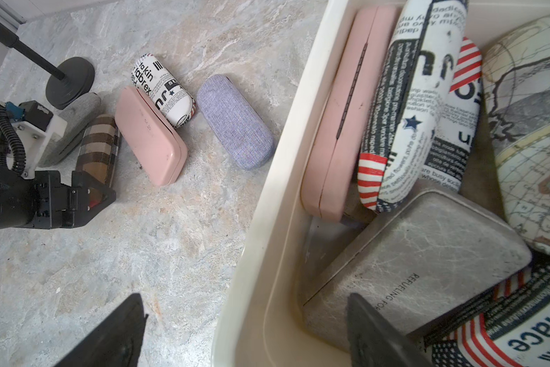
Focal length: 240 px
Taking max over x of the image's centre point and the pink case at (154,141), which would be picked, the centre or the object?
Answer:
the centre
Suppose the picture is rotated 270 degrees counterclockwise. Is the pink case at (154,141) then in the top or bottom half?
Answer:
top
